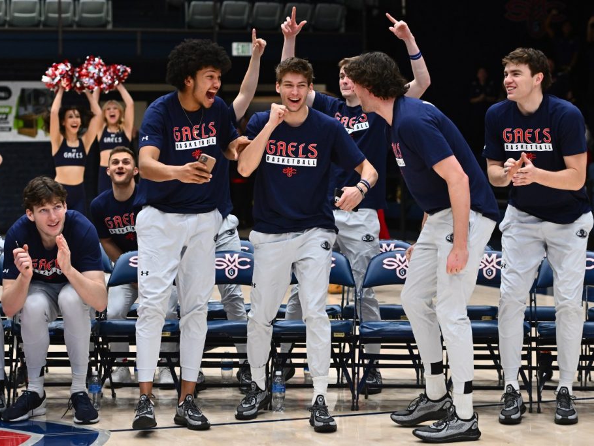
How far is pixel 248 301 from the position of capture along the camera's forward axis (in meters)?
8.88

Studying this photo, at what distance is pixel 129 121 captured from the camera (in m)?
10.4

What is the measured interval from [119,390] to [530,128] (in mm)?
3011

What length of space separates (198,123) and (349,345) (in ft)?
5.13

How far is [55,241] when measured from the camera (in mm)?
4901

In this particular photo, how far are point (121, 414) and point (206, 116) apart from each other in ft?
5.75

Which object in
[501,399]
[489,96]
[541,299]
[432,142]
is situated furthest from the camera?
[489,96]

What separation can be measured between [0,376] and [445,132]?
2.86m

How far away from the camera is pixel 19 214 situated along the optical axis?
57.0 ft

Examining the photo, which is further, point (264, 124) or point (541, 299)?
point (541, 299)

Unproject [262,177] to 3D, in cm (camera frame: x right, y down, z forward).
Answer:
(-20, -26, 501)

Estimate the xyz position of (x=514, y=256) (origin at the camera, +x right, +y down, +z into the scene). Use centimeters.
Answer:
(124, 19, 500)

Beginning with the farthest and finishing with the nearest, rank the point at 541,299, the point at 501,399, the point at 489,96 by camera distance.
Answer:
the point at 489,96
the point at 541,299
the point at 501,399

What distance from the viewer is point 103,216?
5.91 meters

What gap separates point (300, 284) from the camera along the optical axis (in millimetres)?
4953

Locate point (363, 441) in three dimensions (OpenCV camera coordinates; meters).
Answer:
(0.34, 1.11, 4.47)

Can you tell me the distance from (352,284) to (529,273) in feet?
3.47

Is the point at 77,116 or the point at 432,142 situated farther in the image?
the point at 77,116

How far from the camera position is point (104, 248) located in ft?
19.7

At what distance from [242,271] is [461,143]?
1.71 m

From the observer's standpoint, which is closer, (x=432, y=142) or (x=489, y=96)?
(x=432, y=142)

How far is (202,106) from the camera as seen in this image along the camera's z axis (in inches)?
192

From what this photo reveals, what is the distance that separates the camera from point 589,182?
447 inches
